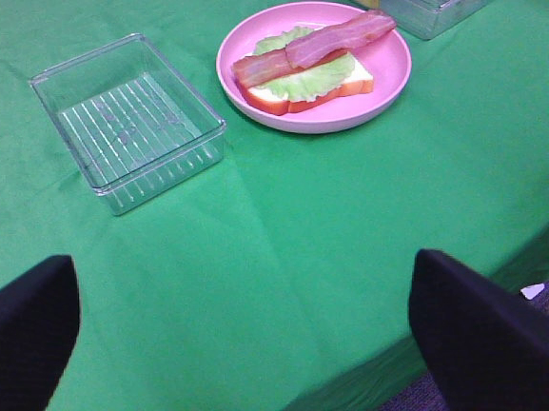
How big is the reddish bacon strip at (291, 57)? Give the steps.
Real size: about 19.1 cm
Endpoints: (236, 78), (392, 19)
Apparent size = sqrt((392 - 236)^2 + (78 - 19)^2) = 167 px
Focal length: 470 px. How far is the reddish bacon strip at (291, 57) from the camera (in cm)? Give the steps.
Depth = focal length * real size / apparent size = 470 * 19.1 / 167 = 53.8 cm
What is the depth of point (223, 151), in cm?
46.5
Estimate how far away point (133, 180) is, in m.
0.41
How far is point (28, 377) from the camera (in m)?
0.10
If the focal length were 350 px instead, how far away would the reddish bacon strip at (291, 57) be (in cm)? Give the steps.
Depth = focal length * real size / apparent size = 350 * 19.1 / 167 = 40.0 cm
